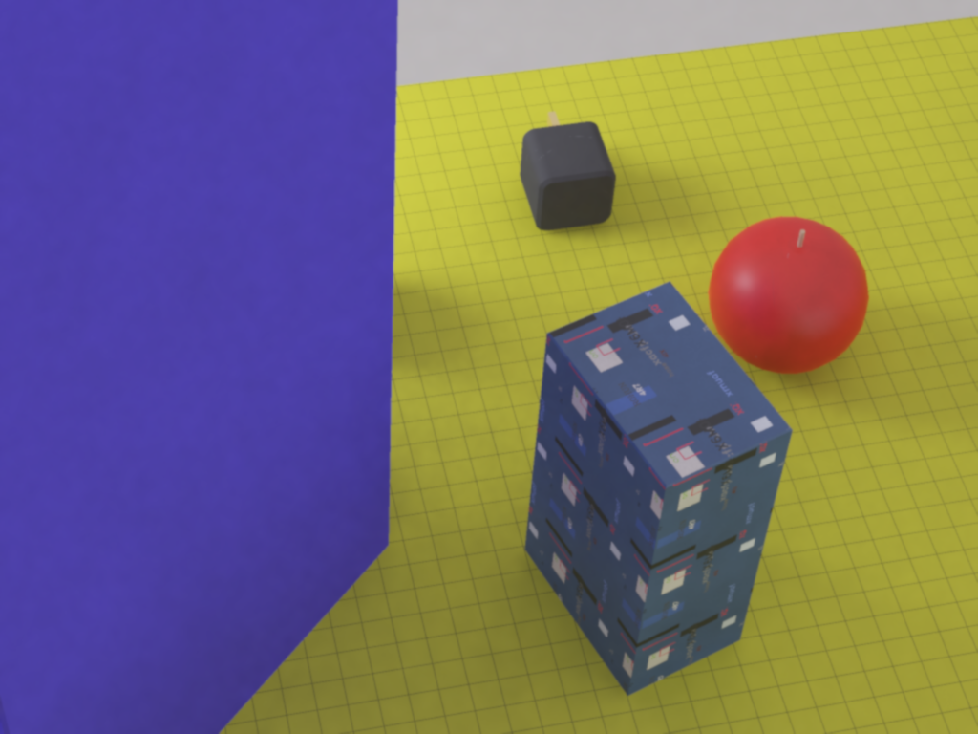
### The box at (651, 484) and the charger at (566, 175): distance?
30.8 centimeters

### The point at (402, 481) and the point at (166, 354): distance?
32.5 centimeters

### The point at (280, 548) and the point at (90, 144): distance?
31.7 centimeters

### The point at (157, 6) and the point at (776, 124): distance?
65.1 centimeters

